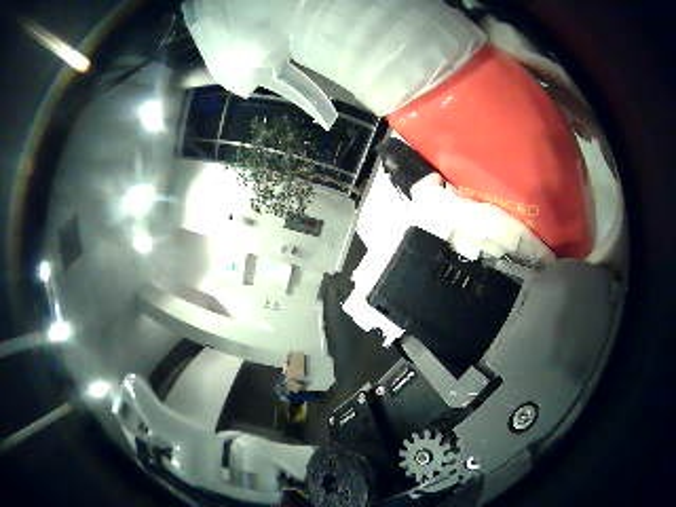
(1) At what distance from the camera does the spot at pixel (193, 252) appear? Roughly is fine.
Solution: 3.1m
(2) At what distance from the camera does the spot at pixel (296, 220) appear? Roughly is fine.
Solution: 3.1m
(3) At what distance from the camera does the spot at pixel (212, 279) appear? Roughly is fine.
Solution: 3.4m
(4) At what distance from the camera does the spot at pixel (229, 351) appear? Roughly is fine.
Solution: 2.4m
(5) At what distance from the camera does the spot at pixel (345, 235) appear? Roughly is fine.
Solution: 3.4m
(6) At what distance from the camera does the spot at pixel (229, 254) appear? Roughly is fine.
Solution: 3.3m
